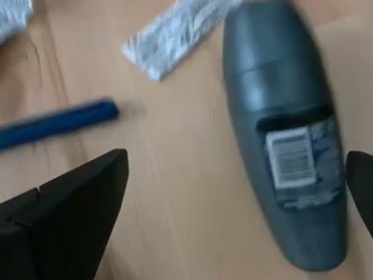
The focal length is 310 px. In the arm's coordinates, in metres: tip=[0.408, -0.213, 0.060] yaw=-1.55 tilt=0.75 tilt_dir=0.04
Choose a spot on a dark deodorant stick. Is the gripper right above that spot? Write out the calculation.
Dark deodorant stick: at (284, 166)
Where the gripper would land: (233, 189)
Offset right in the image ≈ 0.019 m
Offset up in the image ≈ 0.004 m
Image right, in the arm's axes = (cos(yaw), sin(yaw)) = (cos(-1.55), sin(-1.55)) = (0.021, -1.000)
Image up, in the arm's axes = (-sin(yaw), cos(yaw)) = (1.000, 0.021)
Move = offset right * image right + offset up * image up = 0.019 * (0.021, -1.000) + 0.004 * (1.000, 0.021) = (0.004, -0.019) m
Goal = tip + move = (0.408, -0.213) + (0.004, -0.019) = (0.412, -0.232) m
Distance to move = sqrt(0.004^2 + (-0.019)^2) = 0.019 m
Lined up (within 0.02 m)? 0.019 < 0.02, so yes
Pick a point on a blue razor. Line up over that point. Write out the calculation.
Blue razor: at (19, 133)
Where the gripper would land: (233, 189)
Offset right in the image ≈ -0.104 m
Offset up in the image ≈ 0.026 m
Image right, in the arm's axes = (cos(yaw), sin(yaw)) = (cos(-1.55), sin(-1.55)) = (0.021, -1.000)
Image up, in the arm's axes = (-sin(yaw), cos(yaw)) = (1.000, 0.021)
Move = offset right * image right + offset up * image up = -0.104 * (0.021, -1.000) + 0.026 * (1.000, 0.021) = (0.024, 0.105) m
Goal = tip + move = (0.408, -0.213) + (0.024, 0.105) = (0.432, -0.108) m
Distance to move = sqrt(0.024^2 + 0.105^2) = 0.108 m
Lined up to begin with (within 0.02 m)? 0.108 >= 0.02, so no
